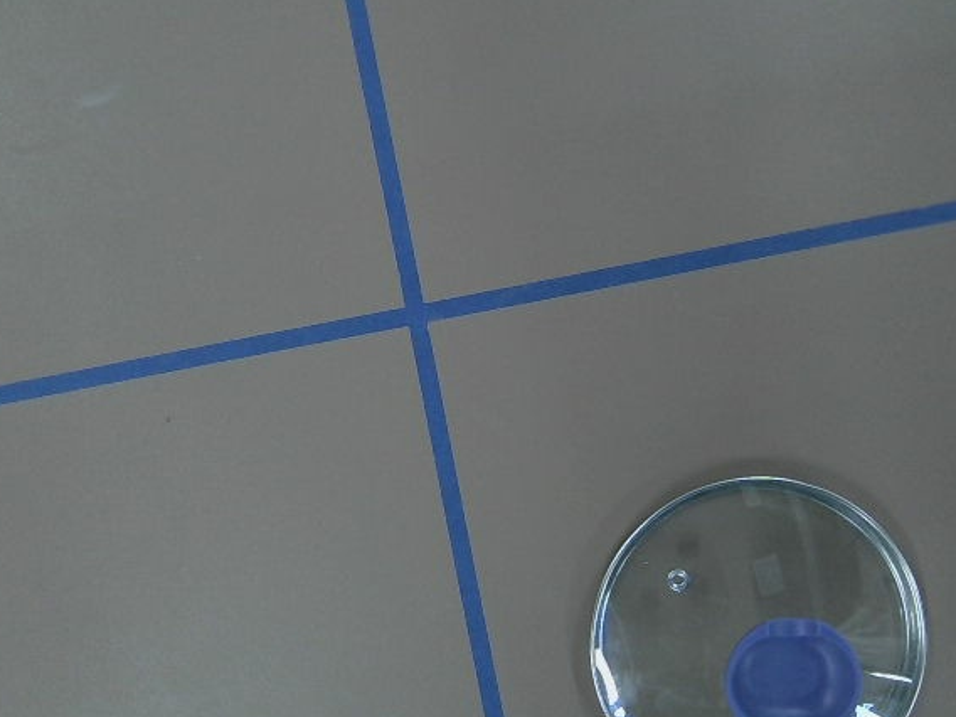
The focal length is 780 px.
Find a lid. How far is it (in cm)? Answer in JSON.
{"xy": [756, 632], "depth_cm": 35.9}
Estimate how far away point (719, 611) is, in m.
0.41
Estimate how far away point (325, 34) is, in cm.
40.7
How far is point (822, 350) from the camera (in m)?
0.41
